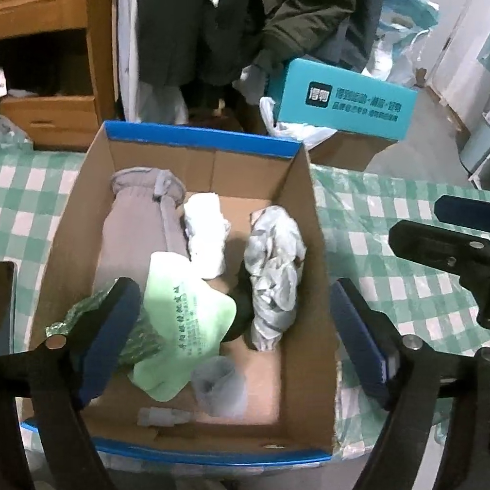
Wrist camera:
[request] In this image, which is closer: the small grey rolled sock seen at (218, 379) or the white wad seen at (206, 233)?
[reply] small grey rolled sock
[request] Before I do anything, I need to know how wide the white wad seen at (206, 233) is. (in inches)
[reply] 1.8
[request] Determine the length of the white wad seen at (206, 233). (in inches)
[reply] 3.7
[request] Of the light green bag seen at (182, 330) and the green checked table seen at (381, 224), which has the smaller depth?
[reply] light green bag
[request] The open cardboard box seen at (313, 277) or the teal box seen at (342, 107), which one's closer?
[reply] open cardboard box
[request] I'm trying to figure out if the long grey garment seen at (133, 233) or the crumpled pale grey cloth seen at (274, 262) is closer to the camera. Which?
[reply] crumpled pale grey cloth
